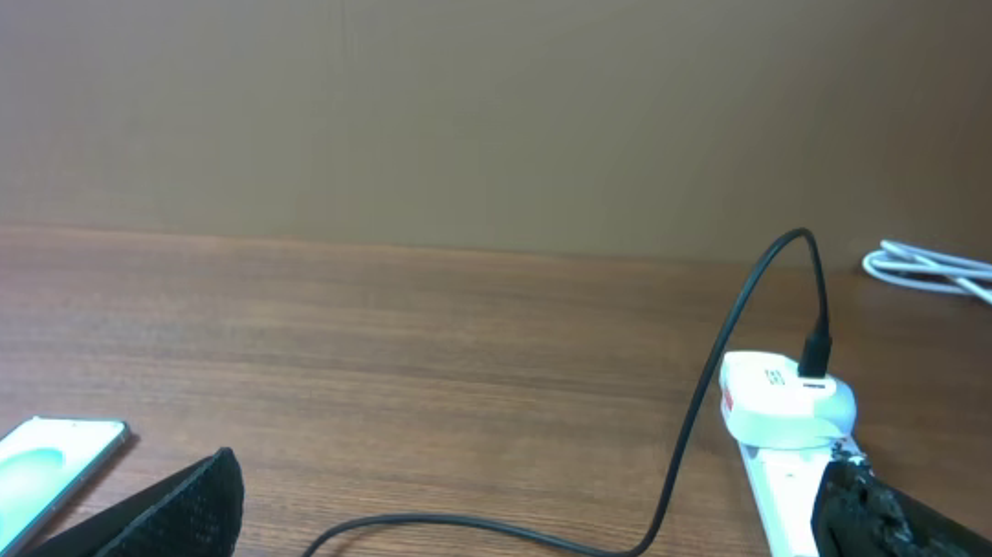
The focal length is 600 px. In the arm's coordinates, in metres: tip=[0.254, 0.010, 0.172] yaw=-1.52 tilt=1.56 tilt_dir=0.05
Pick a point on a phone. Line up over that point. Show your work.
Phone: pixel (15, 484)
Spot straight below the gripper: below the image
Gap right in the image: about -0.275 m
Gap up in the image: about 0.164 m
Image right, in the arm's axes = (cos(yaw), sin(yaw)) = (cos(-1.52), sin(-1.52)) = (0.051, -0.999)
Image up, in the arm's axes = (-sin(yaw), cos(yaw)) = (0.999, 0.051)
Move = gap right * image right + gap up * image up = -0.275 * (0.051, -0.999) + 0.164 * (0.999, 0.051) = (0.150, 0.283) m
Target = tip + move = (0.254, 0.010) + (0.150, 0.283) = (0.404, 0.293) m
Length of the move = sqrt(0.150^2 + 0.283^2) = 0.320 m
Lined up to begin with (within 0.02 m)? 0.320 >= 0.02, so no
